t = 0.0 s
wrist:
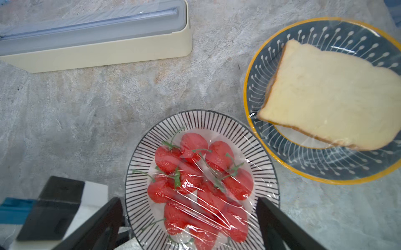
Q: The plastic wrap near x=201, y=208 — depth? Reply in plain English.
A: From the viewpoint of this photo, the plastic wrap near x=201, y=208 is 18.8 cm away.
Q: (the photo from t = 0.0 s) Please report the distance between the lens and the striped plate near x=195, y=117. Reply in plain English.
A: Seen from the camera, the striped plate near x=195, y=117 lies at a depth of 20.8 cm.
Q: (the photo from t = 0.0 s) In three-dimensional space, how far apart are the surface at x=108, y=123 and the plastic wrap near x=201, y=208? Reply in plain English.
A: Taking depth into account, the surface at x=108, y=123 and the plastic wrap near x=201, y=208 are 21.5 cm apart.
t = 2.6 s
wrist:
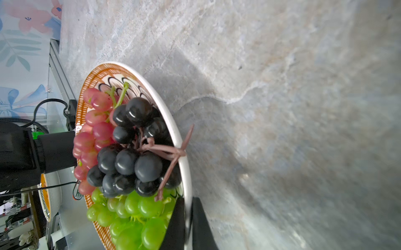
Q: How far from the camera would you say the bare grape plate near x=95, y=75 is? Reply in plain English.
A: In camera coordinates, the bare grape plate near x=95, y=75 has a depth of 15.2 cm.
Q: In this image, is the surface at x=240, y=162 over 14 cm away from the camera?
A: no
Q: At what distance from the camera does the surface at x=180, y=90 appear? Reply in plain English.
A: The photo places the surface at x=180, y=90 at a depth of 13.1 cm.
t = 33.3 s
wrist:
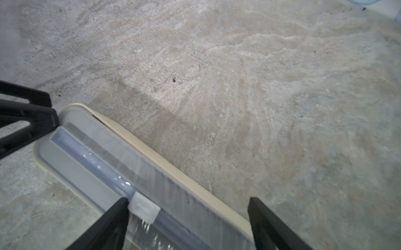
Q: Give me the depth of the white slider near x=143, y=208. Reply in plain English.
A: As far as I can tell, the white slider near x=143, y=208 is 10.0 cm from the camera.
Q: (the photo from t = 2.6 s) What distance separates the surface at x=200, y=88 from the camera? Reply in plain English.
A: From where the picture was taken, the surface at x=200, y=88 is about 11.8 cm away.
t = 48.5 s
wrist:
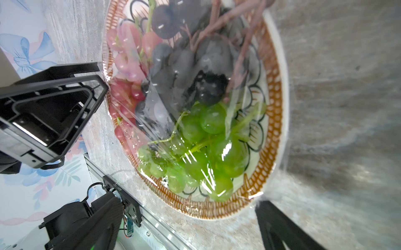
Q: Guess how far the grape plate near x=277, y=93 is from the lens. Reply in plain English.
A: The grape plate near x=277, y=93 is at a depth of 7.3 cm.
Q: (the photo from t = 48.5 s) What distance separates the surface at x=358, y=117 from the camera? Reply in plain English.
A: The distance between the camera and the surface at x=358, y=117 comes out to 8.2 cm.
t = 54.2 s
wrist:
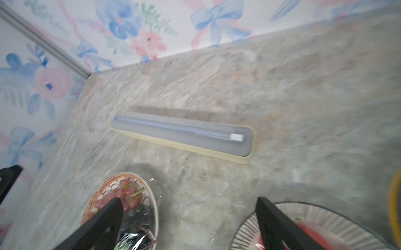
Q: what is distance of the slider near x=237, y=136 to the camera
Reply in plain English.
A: In this image, the depth of the slider near x=237, y=136 is roughly 24.8 cm.
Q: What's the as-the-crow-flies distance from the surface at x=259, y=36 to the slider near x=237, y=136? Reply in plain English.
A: As the crow flies, the surface at x=259, y=36 to the slider near x=237, y=136 is 32.9 cm.
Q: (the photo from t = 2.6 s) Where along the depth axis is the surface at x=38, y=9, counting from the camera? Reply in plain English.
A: Measured from the camera, the surface at x=38, y=9 is 32.8 cm away.
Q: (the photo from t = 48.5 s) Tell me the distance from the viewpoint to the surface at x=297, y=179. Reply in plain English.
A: The z-distance from the camera to the surface at x=297, y=179 is 10.9 cm.
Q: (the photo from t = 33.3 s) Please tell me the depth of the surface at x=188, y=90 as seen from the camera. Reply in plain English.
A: In camera coordinates, the surface at x=188, y=90 has a depth of 18.5 cm.
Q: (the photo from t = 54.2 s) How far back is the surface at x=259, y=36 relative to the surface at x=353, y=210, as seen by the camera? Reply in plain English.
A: With the surface at x=353, y=210 set to zero depth, the surface at x=259, y=36 sits at 20.1 cm.
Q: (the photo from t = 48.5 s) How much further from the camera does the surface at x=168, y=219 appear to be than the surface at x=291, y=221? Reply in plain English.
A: The front-to-back separation from the surface at x=291, y=221 back to the surface at x=168, y=219 is 19.0 cm.
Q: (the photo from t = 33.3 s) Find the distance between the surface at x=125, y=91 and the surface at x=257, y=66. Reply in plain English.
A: Between the surface at x=125, y=91 and the surface at x=257, y=66, the distance is 18.2 cm.
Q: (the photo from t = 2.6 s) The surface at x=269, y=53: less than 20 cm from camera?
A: yes
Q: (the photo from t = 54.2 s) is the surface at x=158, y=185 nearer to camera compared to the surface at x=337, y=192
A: no
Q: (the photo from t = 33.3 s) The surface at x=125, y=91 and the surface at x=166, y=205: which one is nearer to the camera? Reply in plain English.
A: Comparing the surface at x=125, y=91 with the surface at x=166, y=205, the nearer to the camera is the surface at x=166, y=205.
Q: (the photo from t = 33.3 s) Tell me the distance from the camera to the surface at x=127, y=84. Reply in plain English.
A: Measured from the camera, the surface at x=127, y=84 is 18.3 cm away.
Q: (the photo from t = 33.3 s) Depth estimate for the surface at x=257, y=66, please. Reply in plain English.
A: The scene depth at the surface at x=257, y=66 is 19.6 cm.
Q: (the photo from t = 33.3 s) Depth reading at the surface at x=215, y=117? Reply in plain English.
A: From where the picture was taken, the surface at x=215, y=117 is about 18.0 cm away.
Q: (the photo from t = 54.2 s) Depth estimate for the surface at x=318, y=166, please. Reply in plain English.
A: As far as I can tell, the surface at x=318, y=166 is 24.2 cm from the camera.
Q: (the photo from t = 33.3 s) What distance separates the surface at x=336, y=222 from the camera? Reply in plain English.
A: The depth of the surface at x=336, y=222 is 16.2 cm.
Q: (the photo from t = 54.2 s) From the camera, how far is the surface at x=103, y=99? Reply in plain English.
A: From the lens, the surface at x=103, y=99 is about 55.9 cm away.
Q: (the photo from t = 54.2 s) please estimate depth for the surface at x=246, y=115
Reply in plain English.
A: The surface at x=246, y=115 sits 32.4 cm from the camera.
